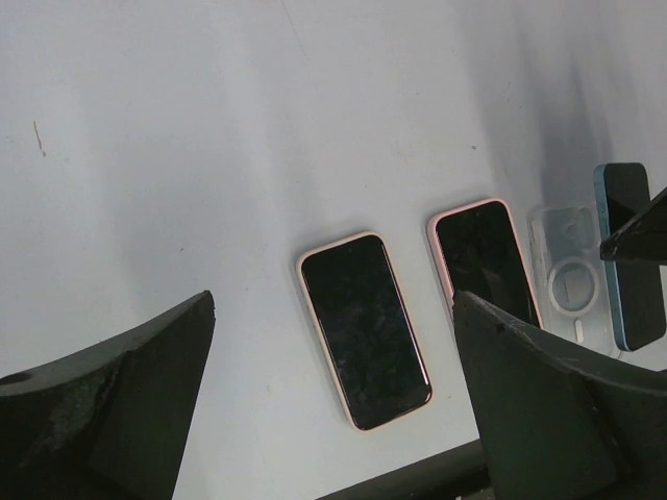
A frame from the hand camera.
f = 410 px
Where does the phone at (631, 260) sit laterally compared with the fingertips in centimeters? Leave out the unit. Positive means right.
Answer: 21.4
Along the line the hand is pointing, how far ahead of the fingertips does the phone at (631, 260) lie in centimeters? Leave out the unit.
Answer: 9.8
